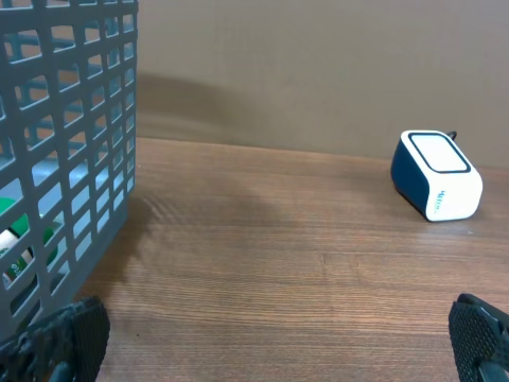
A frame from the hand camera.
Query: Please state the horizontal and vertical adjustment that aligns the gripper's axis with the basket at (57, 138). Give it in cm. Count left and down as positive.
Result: (13.1, -1.2)
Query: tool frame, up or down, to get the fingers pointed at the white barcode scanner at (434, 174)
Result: down
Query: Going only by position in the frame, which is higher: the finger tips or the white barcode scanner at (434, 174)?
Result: the white barcode scanner at (434, 174)
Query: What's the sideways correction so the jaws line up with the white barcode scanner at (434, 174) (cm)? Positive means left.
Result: -20.2
